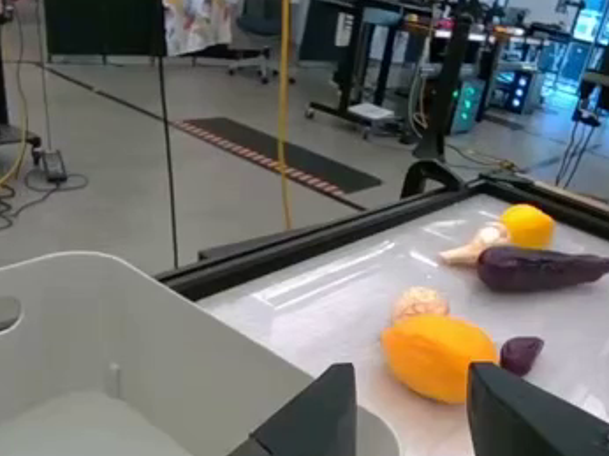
How much left-right adjustment before the fingers are lined up with the yellow fruit at 432,344 in millimeters?
Right: 35 mm
What is the current distance between the fingertips and the small purple eggplant at 514,268 in millimeters?
About 416 mm
What is the remaining forward travel for the fingers to reach the yellow fruit at 432,344 in millimeters?
About 222 mm
